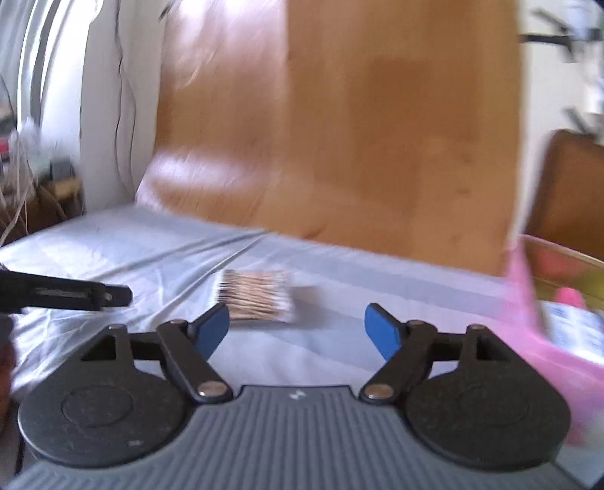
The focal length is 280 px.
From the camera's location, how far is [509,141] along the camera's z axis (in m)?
0.32

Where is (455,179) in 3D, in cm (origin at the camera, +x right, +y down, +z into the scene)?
(25.0, -10.3, 37.6)

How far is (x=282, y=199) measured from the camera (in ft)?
1.59

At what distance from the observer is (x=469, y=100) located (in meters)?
0.32

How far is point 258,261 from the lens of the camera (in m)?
0.34

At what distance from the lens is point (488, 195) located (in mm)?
360

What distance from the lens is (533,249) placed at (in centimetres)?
30.3

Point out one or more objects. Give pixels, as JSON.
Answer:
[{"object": "pink container", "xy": [533, 303]}]

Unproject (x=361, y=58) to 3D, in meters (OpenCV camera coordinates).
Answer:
(0.104, -0.294, 0.359)

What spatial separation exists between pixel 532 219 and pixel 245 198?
1.659 feet

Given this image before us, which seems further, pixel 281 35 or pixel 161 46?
pixel 161 46

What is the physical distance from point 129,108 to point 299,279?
2.143 ft

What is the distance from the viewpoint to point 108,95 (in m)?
0.52

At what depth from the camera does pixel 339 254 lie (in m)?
0.38

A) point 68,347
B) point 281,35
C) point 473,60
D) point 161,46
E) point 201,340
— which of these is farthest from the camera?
point 161,46

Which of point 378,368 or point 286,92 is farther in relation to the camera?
point 286,92

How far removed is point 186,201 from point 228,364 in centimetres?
43.5

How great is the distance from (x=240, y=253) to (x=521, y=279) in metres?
0.32
